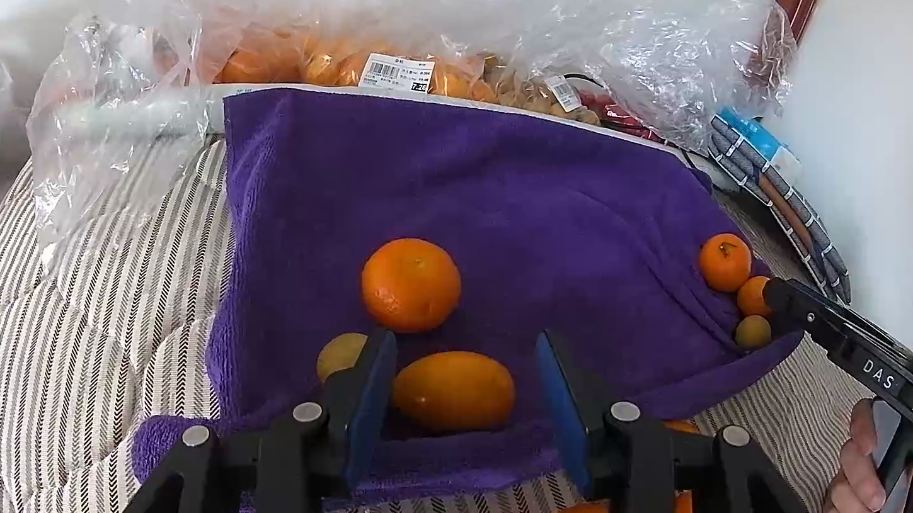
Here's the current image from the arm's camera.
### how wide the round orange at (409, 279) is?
4.0 centimetres

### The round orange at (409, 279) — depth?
14.5 centimetres

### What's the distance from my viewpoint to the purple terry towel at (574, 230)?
23.9 centimetres

